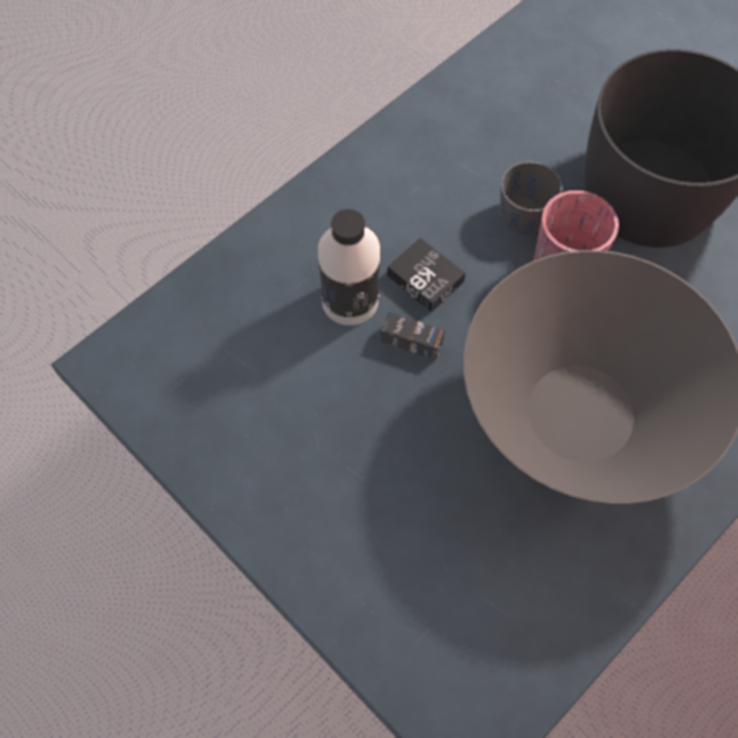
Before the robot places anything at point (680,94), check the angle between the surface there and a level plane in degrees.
85
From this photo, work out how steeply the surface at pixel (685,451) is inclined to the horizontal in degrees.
54
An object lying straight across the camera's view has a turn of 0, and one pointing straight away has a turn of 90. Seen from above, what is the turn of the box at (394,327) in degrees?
20
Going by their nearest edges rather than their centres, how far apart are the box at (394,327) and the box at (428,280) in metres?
0.026
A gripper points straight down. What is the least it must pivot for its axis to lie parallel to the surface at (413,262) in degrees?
90
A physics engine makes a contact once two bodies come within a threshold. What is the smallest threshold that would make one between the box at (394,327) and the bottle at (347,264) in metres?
0.018
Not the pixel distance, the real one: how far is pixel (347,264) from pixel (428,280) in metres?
0.121
